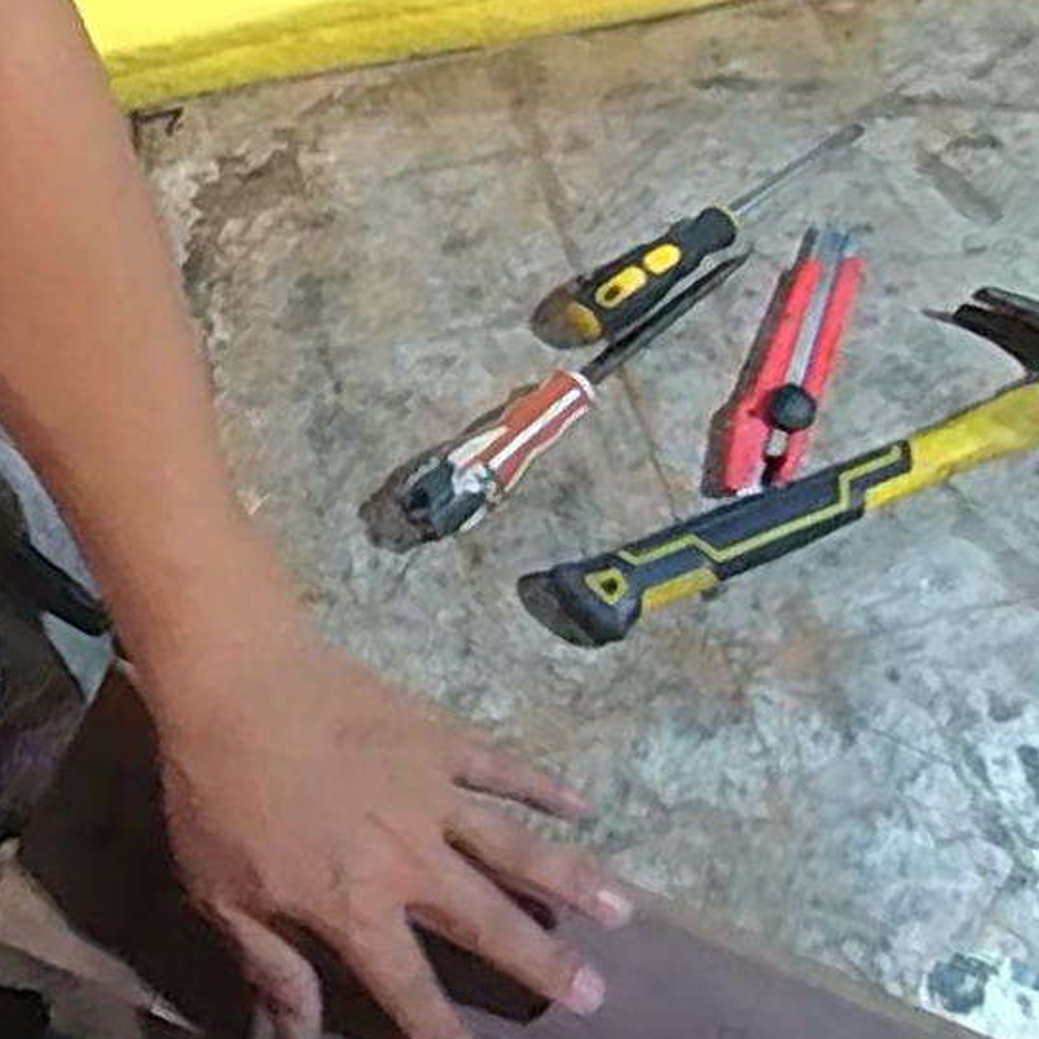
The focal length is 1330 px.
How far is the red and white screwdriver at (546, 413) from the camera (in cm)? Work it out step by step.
Edges: (358, 512), (743, 262)
Real span across the line of sight ≈ 20.3 cm
Apparent span = √((743 − 358)² + (512 − 262)²) = 459 px
Depth = focal length × real span / apparent span = 1330 × 20.3 / 459 = 58.8 cm
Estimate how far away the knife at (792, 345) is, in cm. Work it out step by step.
Edges: (830, 226), (739, 497)
Real span across the line of sight ≈ 13.0 cm
Apparent span = √((830 − 739)² + (497 − 226)²) = 286 px
Depth = focal length × real span / apparent span = 1330 × 13.0 / 286 = 60.5 cm
